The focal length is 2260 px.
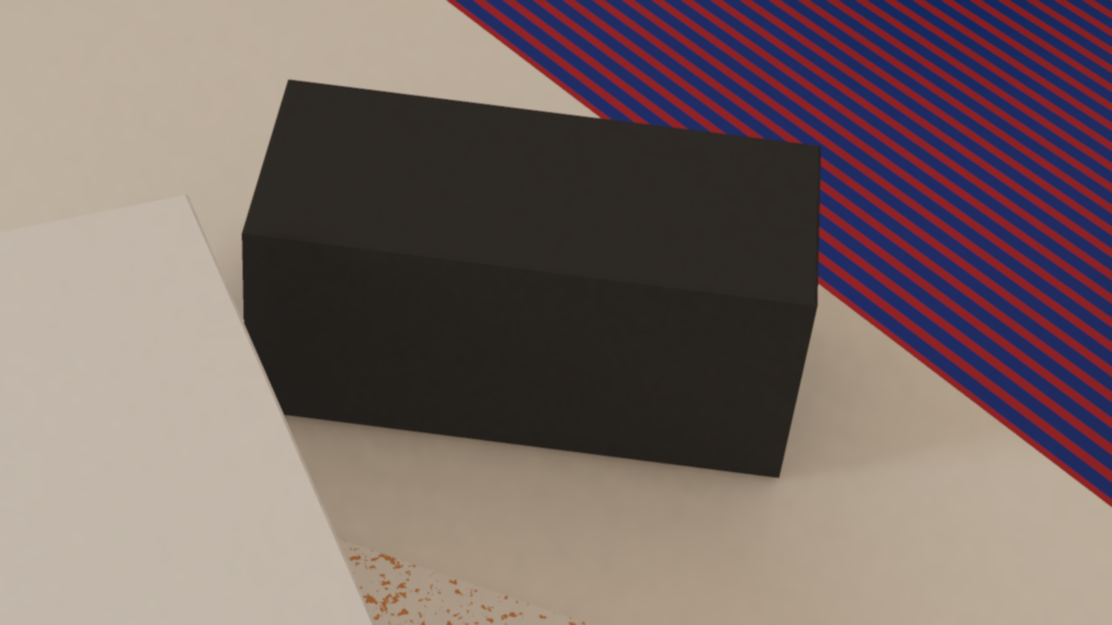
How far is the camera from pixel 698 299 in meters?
0.523

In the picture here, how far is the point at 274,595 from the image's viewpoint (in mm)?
427

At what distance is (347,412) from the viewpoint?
22.11 inches

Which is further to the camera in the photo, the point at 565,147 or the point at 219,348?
the point at 565,147

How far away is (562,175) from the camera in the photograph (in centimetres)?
54.6

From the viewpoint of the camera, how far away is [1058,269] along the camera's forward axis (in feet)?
5.296

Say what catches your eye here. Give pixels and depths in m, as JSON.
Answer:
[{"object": "box", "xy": [533, 277], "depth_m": 0.524}]

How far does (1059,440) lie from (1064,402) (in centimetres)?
3.7

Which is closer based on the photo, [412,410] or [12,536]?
[12,536]

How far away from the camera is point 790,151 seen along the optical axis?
0.560 meters

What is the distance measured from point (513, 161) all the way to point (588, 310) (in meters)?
0.044

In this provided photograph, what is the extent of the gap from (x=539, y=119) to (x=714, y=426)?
0.088 meters

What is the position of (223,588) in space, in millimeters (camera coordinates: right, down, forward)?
(-63, 52, 427)

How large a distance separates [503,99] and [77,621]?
0.282 meters

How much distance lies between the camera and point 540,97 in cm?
66.5

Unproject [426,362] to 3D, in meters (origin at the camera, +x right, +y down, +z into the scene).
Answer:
(-0.031, 0.012, 0.547)

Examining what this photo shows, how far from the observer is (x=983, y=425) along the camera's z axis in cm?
58.2

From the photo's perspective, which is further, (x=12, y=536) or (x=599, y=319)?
(x=599, y=319)
